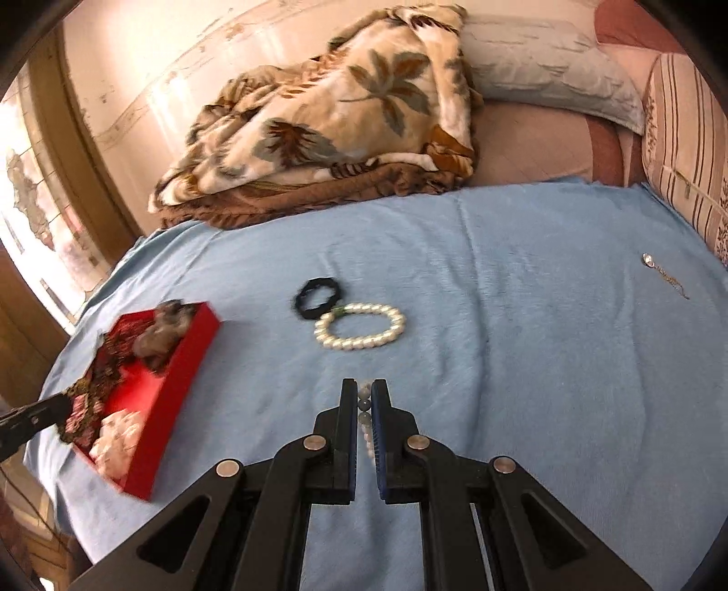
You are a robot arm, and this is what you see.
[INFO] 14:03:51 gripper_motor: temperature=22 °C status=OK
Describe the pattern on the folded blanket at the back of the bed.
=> It has a brown and cream pattern with large leaf or flower shapes.
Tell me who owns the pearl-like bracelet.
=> Can't tell from the photo.
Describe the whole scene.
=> A bed covered with a blue sheet has a folded blanket and several pillows at its far end. A red box of scrunchies or similar fabric items sits on the left, with a black ring-shaped band, a beaded bracelet and a small piece of jewelry lying on the sheet. Dark gripper jaws reach in from the bottom, with another string of beads visible between them.
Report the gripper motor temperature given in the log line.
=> The gripper motor temperature is 22 °C.
For the log: distance between point (179,308) and the red tray at (178,378), in metres? Return JSON.
=> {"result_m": 0.081}
